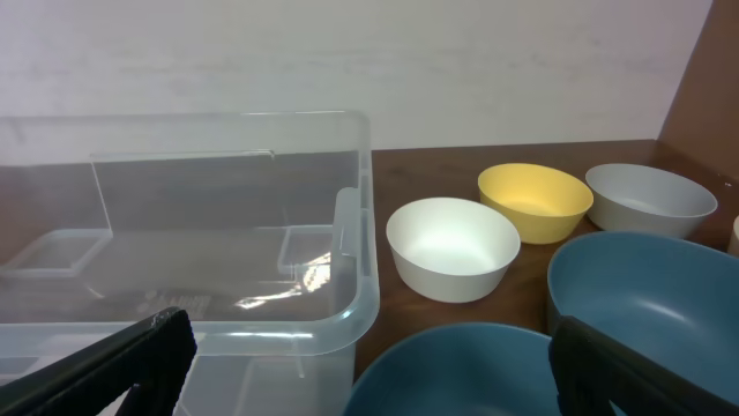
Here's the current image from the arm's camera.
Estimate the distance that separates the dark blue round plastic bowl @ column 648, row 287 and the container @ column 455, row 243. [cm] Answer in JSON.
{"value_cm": 17.2}
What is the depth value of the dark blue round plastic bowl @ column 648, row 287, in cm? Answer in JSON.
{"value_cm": 32.8}
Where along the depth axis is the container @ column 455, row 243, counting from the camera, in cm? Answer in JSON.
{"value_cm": 39.2}
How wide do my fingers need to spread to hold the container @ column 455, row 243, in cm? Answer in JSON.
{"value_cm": 11.5}
